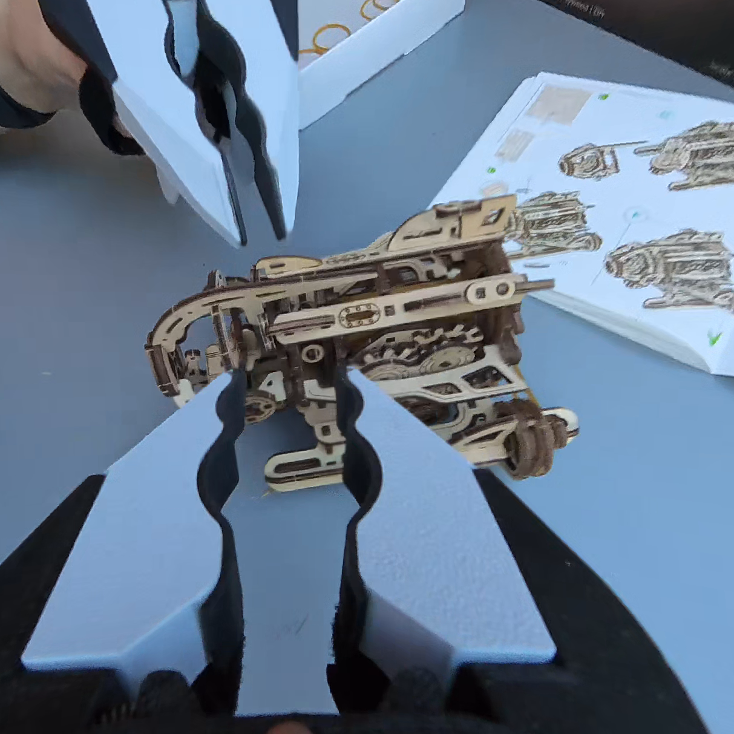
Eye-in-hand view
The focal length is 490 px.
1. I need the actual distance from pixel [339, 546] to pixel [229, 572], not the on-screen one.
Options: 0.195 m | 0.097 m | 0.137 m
0.137 m
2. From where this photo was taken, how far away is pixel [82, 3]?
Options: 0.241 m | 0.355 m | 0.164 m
0.164 m
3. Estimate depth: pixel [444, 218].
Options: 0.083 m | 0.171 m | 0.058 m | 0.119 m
0.171 m
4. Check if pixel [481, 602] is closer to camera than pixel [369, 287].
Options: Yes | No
Yes
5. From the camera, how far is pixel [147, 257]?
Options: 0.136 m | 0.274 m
0.274 m
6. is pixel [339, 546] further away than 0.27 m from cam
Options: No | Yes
No
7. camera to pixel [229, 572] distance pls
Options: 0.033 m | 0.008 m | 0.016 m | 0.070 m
0.070 m
